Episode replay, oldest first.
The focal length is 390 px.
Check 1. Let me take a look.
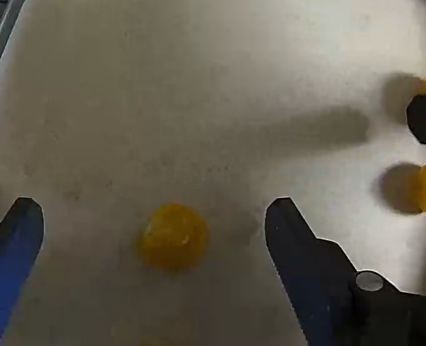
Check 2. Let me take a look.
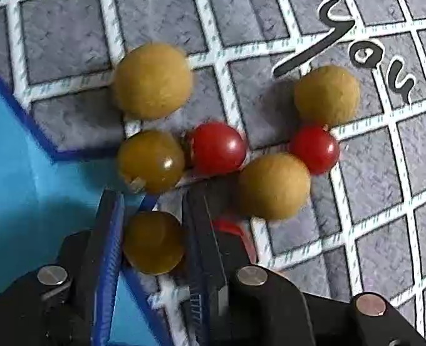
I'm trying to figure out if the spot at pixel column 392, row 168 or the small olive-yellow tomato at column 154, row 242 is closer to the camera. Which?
small olive-yellow tomato at column 154, row 242

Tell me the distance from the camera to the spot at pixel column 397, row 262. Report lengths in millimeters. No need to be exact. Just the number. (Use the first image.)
144

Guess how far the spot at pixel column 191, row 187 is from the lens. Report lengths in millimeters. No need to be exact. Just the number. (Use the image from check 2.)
147

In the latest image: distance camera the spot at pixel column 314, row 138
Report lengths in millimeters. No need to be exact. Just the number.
142

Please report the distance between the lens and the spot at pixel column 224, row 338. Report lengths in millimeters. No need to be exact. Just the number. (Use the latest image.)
71

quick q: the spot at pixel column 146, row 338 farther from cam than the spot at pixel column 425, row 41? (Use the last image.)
no

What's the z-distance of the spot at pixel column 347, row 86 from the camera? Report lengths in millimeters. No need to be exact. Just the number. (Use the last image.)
143

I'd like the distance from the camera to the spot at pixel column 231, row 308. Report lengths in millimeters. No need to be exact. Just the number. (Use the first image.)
135

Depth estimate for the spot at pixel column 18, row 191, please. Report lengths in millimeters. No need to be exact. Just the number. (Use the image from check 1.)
130

